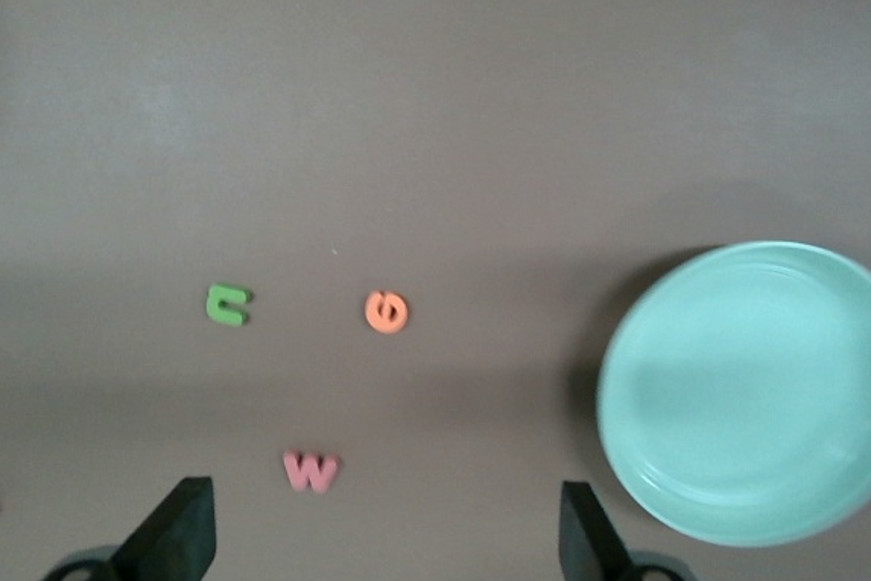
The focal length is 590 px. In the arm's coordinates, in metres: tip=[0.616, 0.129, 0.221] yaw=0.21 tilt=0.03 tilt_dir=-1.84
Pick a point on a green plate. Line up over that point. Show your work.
Green plate: pixel (756, 380)
Spot straight below the gripper: (415, 324)
Error right in the picture ~ 0.222 m
Error up in the picture ~ -0.039 m
Picture right, in the arm's axes = (cos(yaw), sin(yaw)) = (cos(0.21), sin(0.21)) = (0.978, 0.208)
Picture up, in the arm's axes = (-sin(yaw), cos(yaw)) = (-0.208, 0.978)
Move = error right * picture right + error up * picture up = 0.222 * (0.978, 0.208) + (-0.039) * (-0.208, 0.978) = (0.225, 0.008) m
Goal = tip + move = (0.616, 0.129) + (0.225, 0.008) = (0.841, 0.137) m
Length of the move = sqrt(0.225**2 + 0.008**2) = 0.225 m
Already lined up (within 0.02 m)? 0.225 >= 0.02, so no
